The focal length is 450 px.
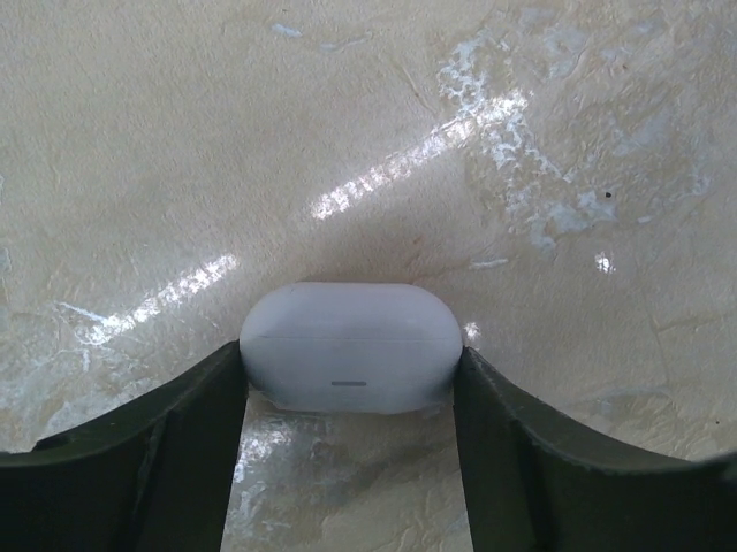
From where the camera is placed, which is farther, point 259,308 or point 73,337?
point 73,337

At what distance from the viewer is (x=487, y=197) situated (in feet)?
0.48

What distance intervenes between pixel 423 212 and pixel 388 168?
0.059 ft

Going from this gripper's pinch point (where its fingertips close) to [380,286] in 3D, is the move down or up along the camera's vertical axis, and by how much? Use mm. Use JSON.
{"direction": "up", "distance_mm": 22}

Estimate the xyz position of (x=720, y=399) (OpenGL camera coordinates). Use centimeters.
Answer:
(12.0, -4.2, -15.4)

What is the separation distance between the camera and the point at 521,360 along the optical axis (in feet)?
0.50

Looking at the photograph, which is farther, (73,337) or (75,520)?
(73,337)

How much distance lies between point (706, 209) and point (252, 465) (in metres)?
0.18

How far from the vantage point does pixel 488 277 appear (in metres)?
0.15

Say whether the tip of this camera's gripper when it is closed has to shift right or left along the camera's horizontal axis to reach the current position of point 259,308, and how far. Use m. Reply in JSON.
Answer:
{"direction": "left", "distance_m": 0.025}

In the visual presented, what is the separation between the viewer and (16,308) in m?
0.15

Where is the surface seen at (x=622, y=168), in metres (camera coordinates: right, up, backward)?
(0.081, 0.036, -0.145)

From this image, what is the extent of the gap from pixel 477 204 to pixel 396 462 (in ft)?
0.30

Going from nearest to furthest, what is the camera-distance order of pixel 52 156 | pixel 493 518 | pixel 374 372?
pixel 493 518 → pixel 374 372 → pixel 52 156

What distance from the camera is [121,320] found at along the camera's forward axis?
0.15 meters

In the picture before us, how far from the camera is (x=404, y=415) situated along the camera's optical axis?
0.15 meters

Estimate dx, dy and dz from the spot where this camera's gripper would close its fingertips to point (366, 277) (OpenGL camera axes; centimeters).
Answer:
(0.5, 2.5, -0.1)

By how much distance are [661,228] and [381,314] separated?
0.10 meters

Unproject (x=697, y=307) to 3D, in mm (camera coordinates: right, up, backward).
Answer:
(109, -10, -151)

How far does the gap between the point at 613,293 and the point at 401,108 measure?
0.09 metres

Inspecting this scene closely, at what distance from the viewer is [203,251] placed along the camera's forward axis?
0.15m

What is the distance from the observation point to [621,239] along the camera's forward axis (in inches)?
5.83

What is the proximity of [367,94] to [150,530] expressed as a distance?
5.01 inches

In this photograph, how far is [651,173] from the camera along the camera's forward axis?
146 millimetres

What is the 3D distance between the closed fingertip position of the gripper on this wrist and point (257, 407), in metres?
0.04

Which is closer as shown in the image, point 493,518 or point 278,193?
point 493,518

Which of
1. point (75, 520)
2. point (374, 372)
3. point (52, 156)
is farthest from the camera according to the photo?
point (52, 156)
